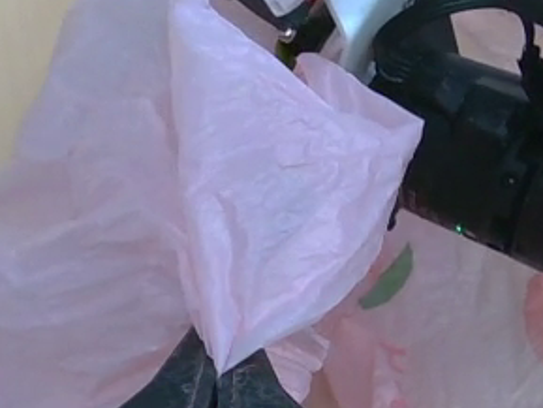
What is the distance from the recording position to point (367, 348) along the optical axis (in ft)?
1.13

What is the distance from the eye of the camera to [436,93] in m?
0.22

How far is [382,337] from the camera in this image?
0.34 meters

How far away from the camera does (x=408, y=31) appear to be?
218mm

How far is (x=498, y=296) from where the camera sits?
338 mm

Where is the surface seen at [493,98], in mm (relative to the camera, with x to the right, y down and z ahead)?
(63, -30, 213)

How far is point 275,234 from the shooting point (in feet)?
0.45

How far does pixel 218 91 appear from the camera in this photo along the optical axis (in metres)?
0.15

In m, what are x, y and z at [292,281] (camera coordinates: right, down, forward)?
(0.004, 0.014, 0.132)

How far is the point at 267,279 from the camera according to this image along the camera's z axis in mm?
131

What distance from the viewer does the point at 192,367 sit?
0.11 metres
